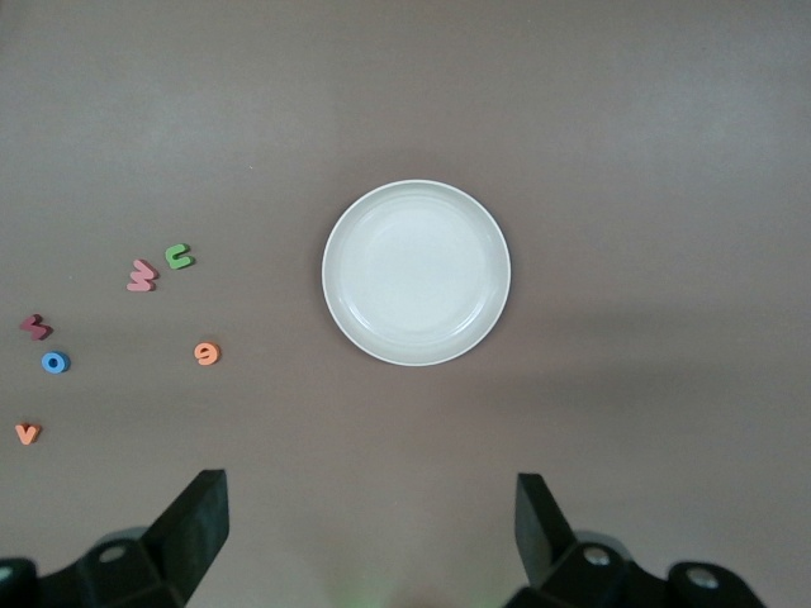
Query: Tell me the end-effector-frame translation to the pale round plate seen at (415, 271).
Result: 2 cm right, 5 cm up and 38 cm forward
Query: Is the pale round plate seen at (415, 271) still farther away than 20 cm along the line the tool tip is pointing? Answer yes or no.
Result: Yes
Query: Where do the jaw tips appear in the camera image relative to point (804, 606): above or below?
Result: Above
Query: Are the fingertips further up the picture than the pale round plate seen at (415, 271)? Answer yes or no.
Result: No
